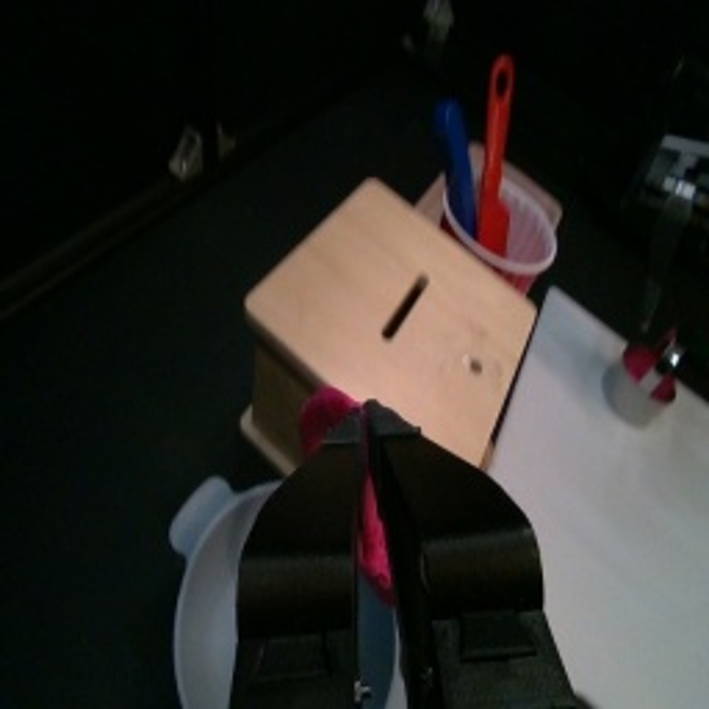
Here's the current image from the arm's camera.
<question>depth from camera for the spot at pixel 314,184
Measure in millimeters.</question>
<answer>513 mm</answer>
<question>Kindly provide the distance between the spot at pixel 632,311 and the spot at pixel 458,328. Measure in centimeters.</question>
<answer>33.1 cm</answer>
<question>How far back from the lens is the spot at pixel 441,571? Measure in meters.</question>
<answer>0.071 m</answer>
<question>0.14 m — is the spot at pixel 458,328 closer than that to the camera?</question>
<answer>no</answer>
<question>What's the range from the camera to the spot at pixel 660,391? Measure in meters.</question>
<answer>0.396 m</answer>
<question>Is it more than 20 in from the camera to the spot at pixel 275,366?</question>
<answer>no</answer>
